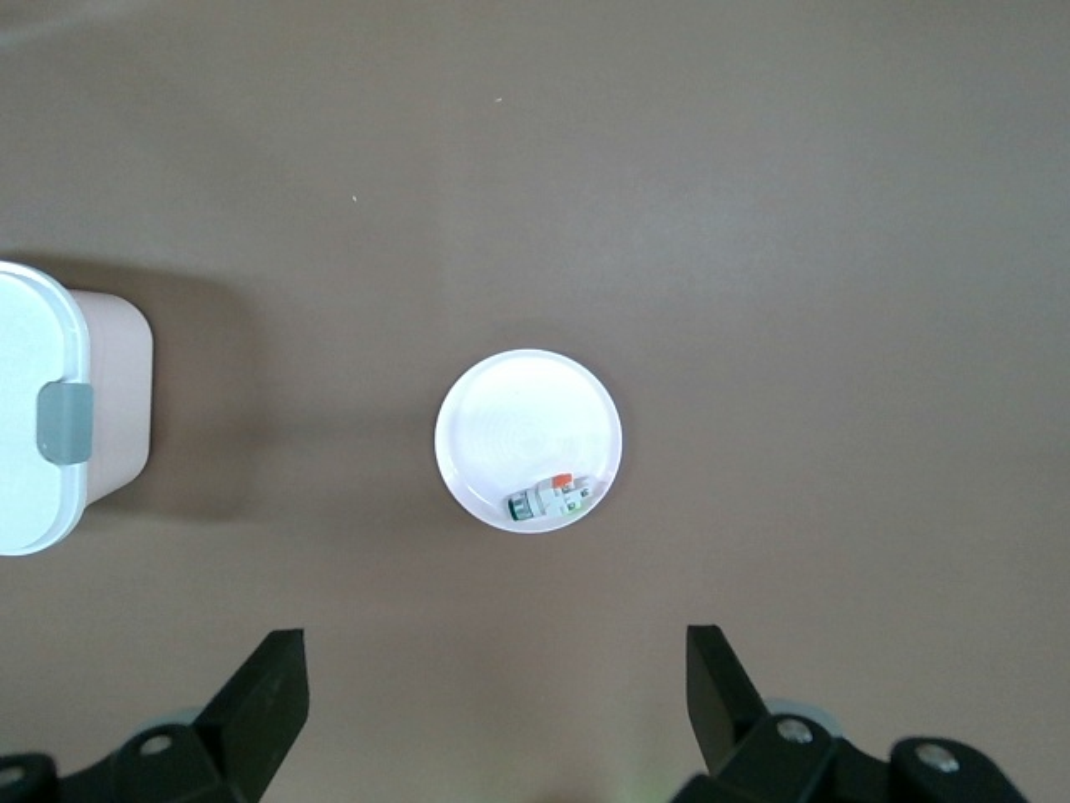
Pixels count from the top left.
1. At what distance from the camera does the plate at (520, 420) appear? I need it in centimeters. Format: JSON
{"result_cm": 65.2}
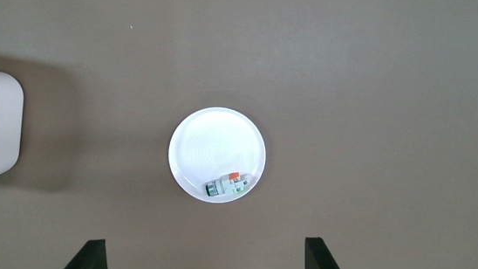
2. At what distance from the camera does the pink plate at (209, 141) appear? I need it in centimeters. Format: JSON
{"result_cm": 65.5}
